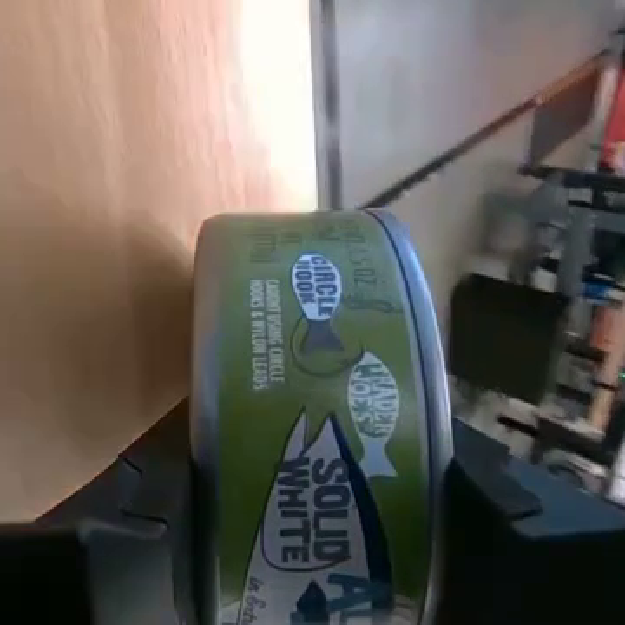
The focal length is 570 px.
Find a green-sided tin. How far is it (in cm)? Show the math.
Position in the image: (322, 431)
Opposite edges: (191, 417), (448, 417)
Size in pixels = 448 - 191 = 257 px
Physical size ~ 3.5 cm
Distance = focal length * physical size / size in pixels = 570 * 3.5 / 257 = 7.8 cm
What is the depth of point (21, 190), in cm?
10.4
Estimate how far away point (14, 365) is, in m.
0.113
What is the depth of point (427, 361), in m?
0.080
